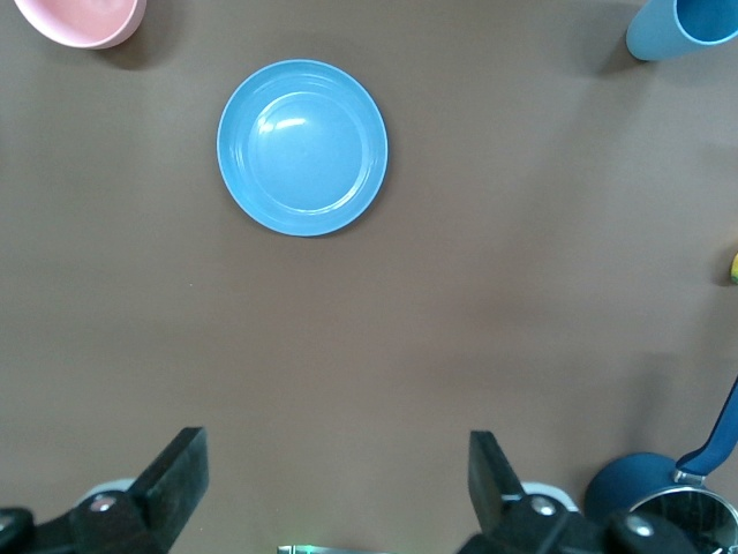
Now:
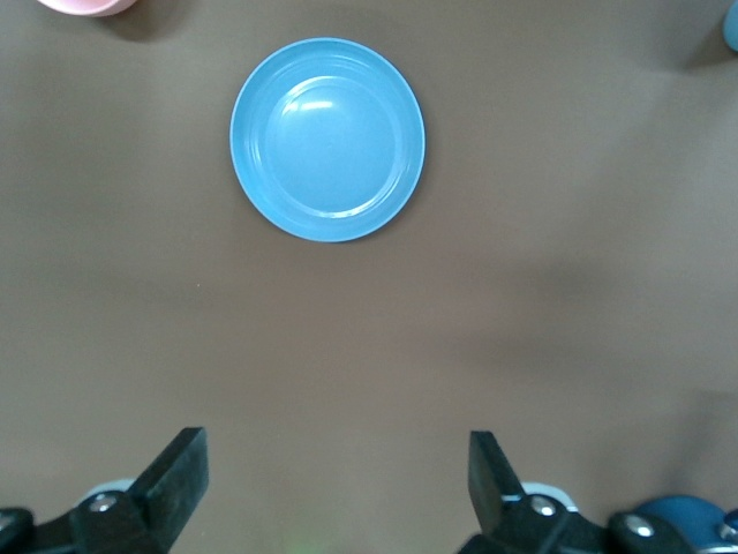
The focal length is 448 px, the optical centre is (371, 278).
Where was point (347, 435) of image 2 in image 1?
[334, 418]
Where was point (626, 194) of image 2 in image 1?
[564, 181]
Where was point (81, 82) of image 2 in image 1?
[81, 106]
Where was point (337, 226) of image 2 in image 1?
[315, 222]
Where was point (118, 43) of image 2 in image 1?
[114, 71]
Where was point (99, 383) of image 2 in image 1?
[98, 385]
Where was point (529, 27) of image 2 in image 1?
[469, 44]
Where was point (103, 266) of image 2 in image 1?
[101, 271]
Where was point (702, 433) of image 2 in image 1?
[653, 392]
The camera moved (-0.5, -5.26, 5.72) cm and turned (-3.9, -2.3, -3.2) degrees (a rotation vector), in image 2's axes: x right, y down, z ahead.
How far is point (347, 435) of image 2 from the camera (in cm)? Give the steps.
Same point in image 1: (334, 418)
Lens distortion: small
With the camera's turn undone = (334, 418) rotated by (3.9, 2.3, 3.2) degrees = (346, 383)
Shift in y = 383 - 435 = -52 px
Pixels from centre = 383 - 278 = 105 px
Depth = (focal length * move down - pixels from centre * move ahead) / shift = (448 * (-5.26) - 105 * 5.72) / (-52) = (-2356.48 - 600.6) / (-52) = -2957.08 / (-52) = 56.9 cm
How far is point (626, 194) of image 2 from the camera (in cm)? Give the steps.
Same point in image 1: (564, 181)
Lens distortion: small
With the camera's turn undone = (564, 181) rotated by (3.9, 2.3, 3.2) degrees = (595, 158)
Shift in y = 158 - 194 = -36 px
Pixels from centre = 158 - 278 = -120 px
Depth = (focal length * move down - pixels from centre * move ahead) / shift = (448 * (-5.26) - (-120) * 5.72) / (-36) = (-2356.48 - (-686.4)) / (-36) = -1670.08 / (-36) = 46.4 cm
